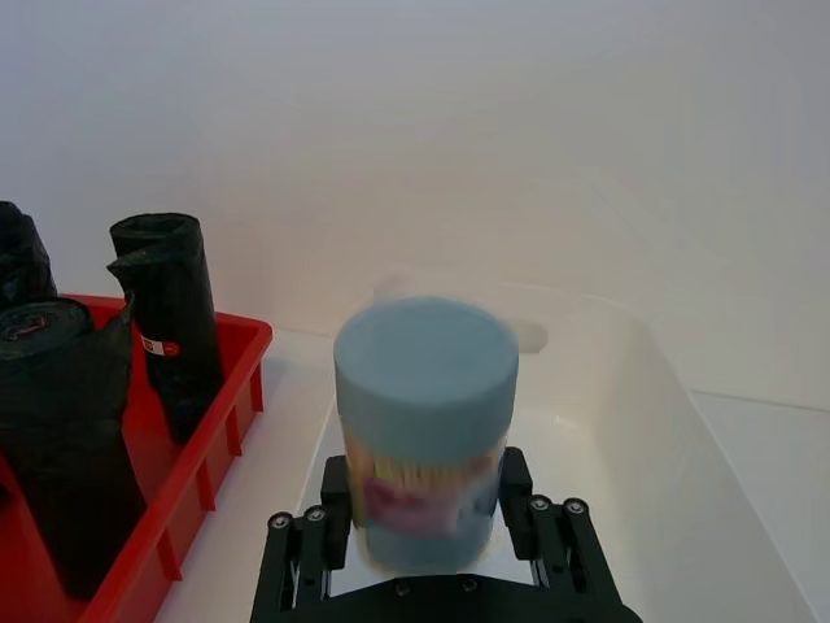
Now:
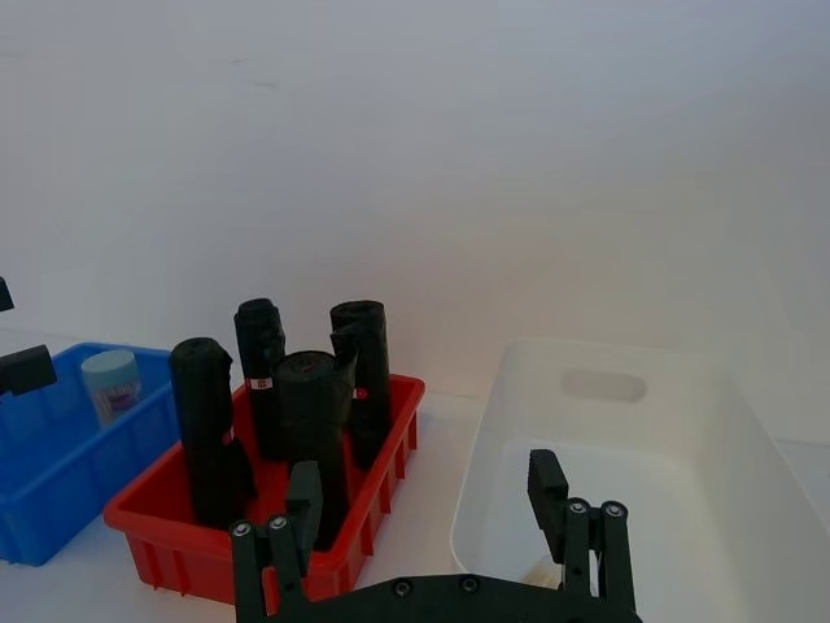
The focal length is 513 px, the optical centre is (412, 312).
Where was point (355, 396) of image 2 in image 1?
[162, 352]
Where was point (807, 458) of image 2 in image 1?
[700, 408]
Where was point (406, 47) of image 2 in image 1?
out of view
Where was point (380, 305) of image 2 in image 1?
[193, 221]
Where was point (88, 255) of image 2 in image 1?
out of view
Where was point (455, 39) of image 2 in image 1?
out of view
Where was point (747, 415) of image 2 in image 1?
[670, 383]
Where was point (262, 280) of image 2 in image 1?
[44, 175]
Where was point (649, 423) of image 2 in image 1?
[547, 377]
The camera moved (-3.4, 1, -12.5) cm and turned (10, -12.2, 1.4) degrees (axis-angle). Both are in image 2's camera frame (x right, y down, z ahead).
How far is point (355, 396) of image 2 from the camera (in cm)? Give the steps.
Same point in image 1: (162, 352)
Lens distortion: small
Without the rotation = (162, 352) rotated by (-10, 12.2, -1.4) degrees = (283, 443)
Shift in x = 283 - 355 = -72 px
Pixels from centre = 283 - 412 = -129 px
Depth = (focal length * move right - pixels from centre * move ahead) / shift = (513 * (-3.4) - (-129) * (-12.5)) / (-72) = (-1744.2 - 1612.5) / (-72) = -3356.7 / (-72) = 46.6 cm
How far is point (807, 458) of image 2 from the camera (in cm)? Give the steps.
Same point in image 1: (700, 408)
Lens distortion: small
Without the rotation = (700, 408) rotated by (-10, 12.2, -1.4) degrees = (893, 520)
Shift in x = 893 - 807 = 86 px
Pixels from centre = 893 - 412 = 481 px
Depth = (focal length * move right - pixels from centre * move ahead) / shift = (513 * (-3.4) - 481 * (-12.5)) / 86 = (-1744.2 - (-6012.5)) / 86 = 4268.3 / 86 = 49.6 cm
